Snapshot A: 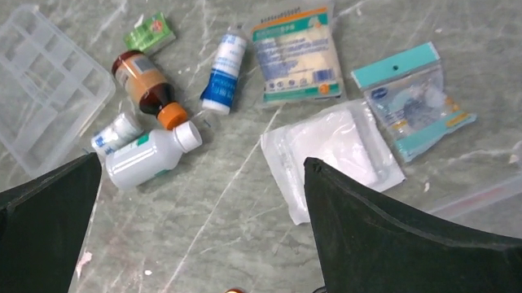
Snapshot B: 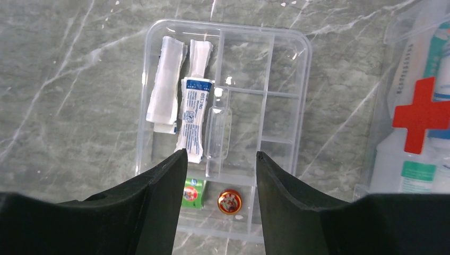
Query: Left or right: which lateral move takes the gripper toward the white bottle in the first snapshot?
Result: left
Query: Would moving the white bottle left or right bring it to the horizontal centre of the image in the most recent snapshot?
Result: left
